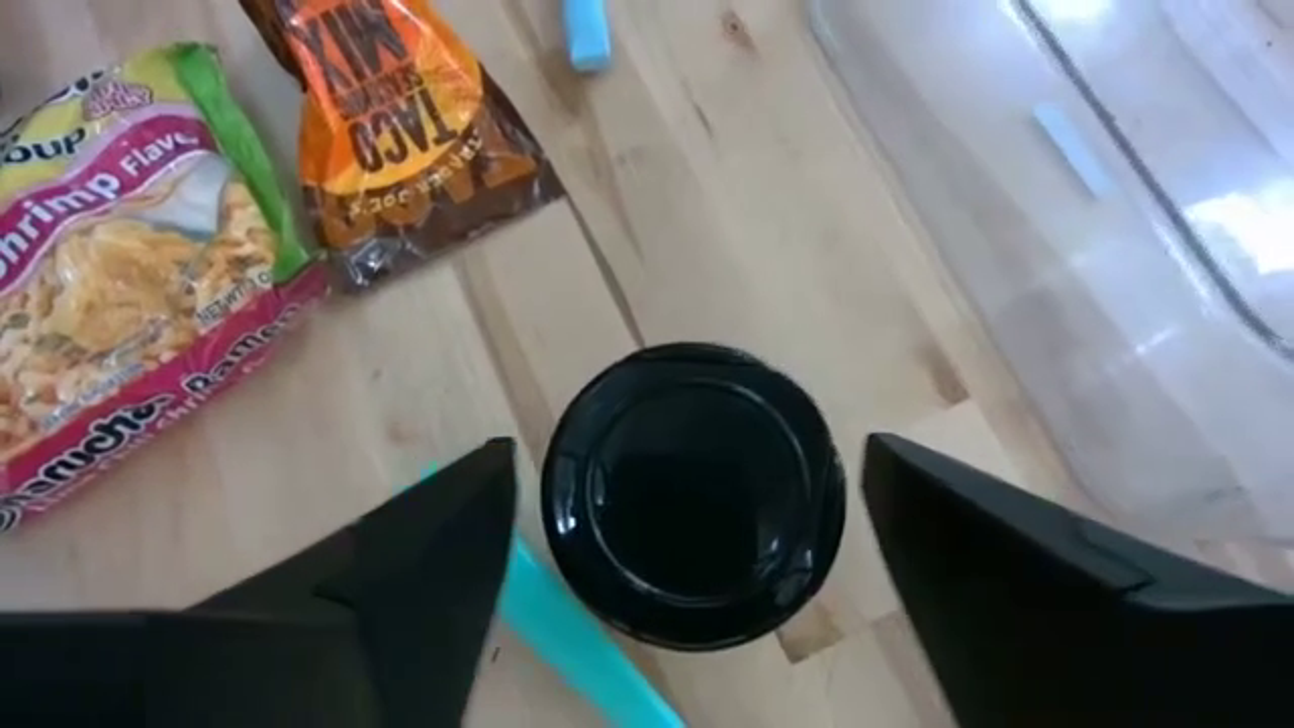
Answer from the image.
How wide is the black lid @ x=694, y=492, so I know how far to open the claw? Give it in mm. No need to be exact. roughly 43 millimetres
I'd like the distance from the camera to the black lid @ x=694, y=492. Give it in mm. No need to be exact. roughly 94 millimetres
